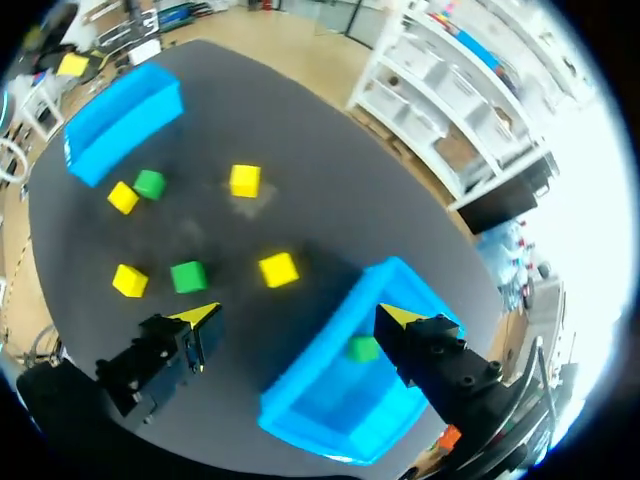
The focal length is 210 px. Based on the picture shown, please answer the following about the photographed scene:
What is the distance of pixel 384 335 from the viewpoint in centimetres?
9.0

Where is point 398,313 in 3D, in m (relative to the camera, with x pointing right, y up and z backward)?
(0.042, -0.037, -0.088)

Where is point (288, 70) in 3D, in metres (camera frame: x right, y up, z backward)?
(-0.175, 1.473, -1.480)

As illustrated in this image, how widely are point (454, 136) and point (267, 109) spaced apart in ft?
4.667

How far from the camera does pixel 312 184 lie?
0.960 ft

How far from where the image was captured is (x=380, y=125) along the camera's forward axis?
1.383 meters

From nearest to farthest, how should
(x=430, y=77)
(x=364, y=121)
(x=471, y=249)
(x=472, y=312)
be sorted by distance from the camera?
1. (x=472, y=312)
2. (x=471, y=249)
3. (x=430, y=77)
4. (x=364, y=121)

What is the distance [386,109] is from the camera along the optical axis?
1.250 m

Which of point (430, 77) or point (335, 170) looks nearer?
point (335, 170)

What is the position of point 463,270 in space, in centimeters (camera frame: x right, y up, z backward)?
(28.8, -6.8, -31.1)

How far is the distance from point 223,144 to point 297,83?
224mm

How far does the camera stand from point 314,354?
19.1 centimetres

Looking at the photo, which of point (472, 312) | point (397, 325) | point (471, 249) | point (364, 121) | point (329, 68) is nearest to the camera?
point (397, 325)

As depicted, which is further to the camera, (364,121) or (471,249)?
(364,121)

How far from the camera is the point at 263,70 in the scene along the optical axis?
362mm

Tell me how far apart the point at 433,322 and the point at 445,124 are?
152.6 cm

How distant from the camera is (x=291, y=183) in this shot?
287 millimetres

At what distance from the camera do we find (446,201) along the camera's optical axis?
136.1 centimetres

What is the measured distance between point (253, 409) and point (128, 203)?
1.029 ft

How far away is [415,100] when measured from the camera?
106.3 centimetres

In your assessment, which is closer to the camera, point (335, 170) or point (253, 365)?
point (253, 365)

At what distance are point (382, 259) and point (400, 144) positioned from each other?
1424 mm

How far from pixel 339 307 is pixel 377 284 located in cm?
7.0
